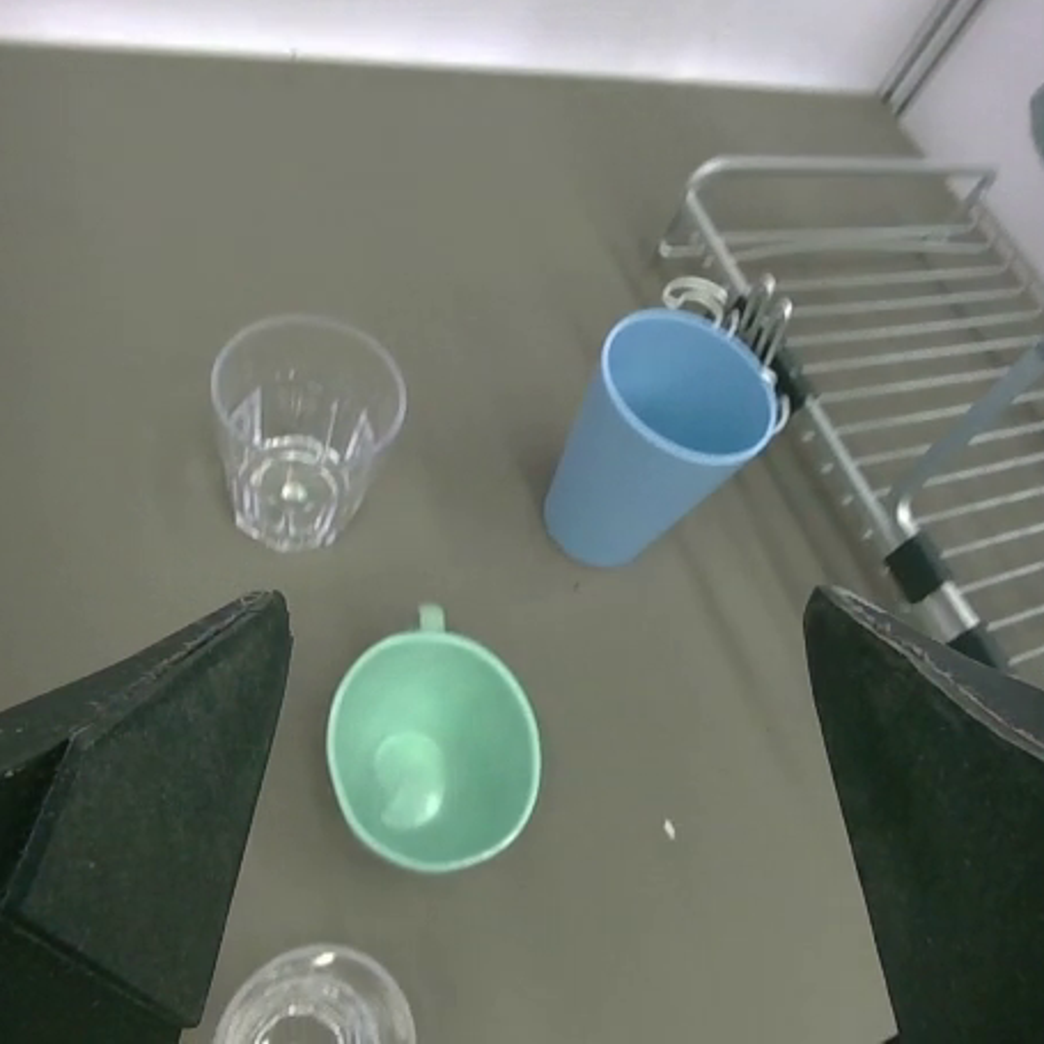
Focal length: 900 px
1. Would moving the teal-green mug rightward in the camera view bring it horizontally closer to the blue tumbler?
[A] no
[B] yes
B
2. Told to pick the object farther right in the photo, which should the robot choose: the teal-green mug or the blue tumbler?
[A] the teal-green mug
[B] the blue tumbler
B
